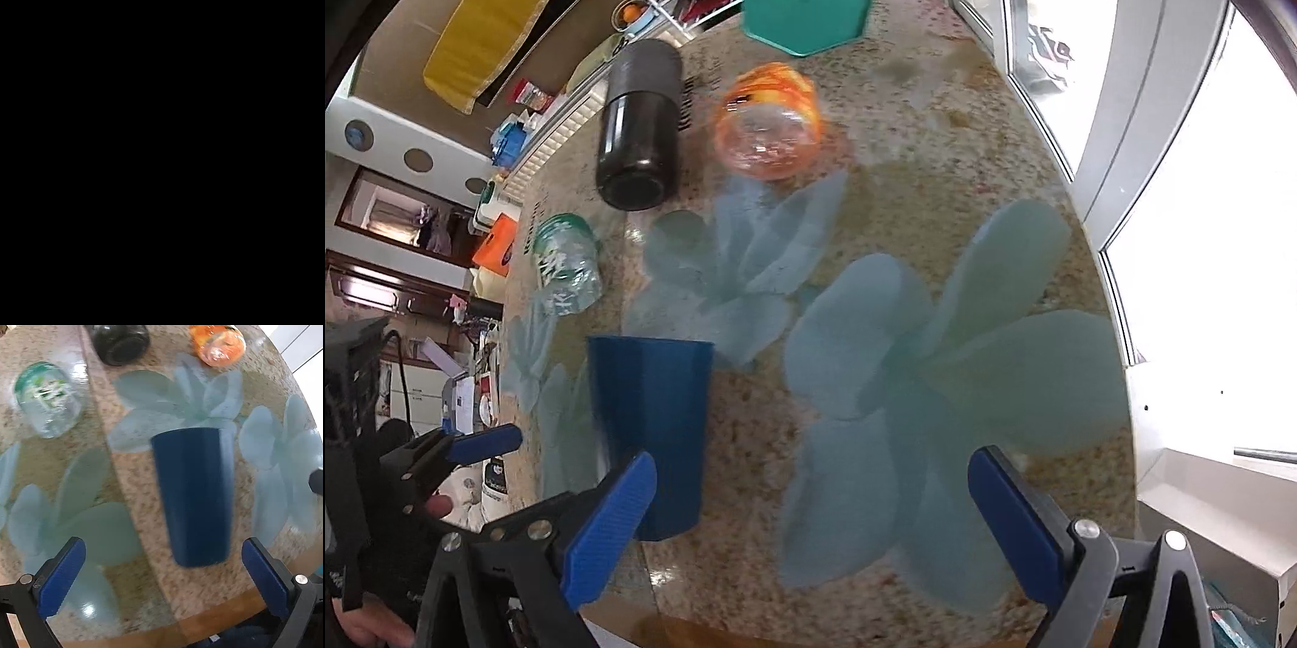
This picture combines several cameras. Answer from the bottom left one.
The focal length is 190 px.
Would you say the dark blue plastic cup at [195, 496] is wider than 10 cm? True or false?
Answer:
False
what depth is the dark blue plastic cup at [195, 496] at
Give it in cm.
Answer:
Roughly 14.5 cm
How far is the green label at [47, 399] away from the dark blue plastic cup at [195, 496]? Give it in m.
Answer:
Roughly 0.159 m
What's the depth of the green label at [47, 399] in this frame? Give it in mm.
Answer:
Roughly 135 mm
